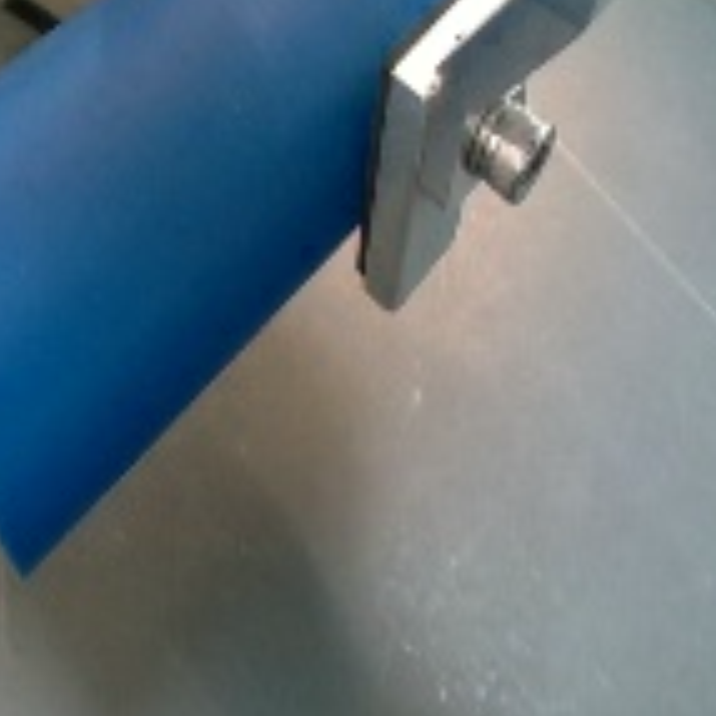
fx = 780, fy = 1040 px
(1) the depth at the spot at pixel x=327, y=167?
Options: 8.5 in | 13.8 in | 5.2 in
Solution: 5.2 in
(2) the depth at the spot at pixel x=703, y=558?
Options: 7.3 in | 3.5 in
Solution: 7.3 in
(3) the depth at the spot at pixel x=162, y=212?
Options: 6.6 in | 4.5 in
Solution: 4.5 in
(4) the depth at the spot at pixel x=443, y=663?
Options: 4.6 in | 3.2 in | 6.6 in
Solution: 6.6 in
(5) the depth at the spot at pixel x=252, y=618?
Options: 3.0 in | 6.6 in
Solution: 6.6 in
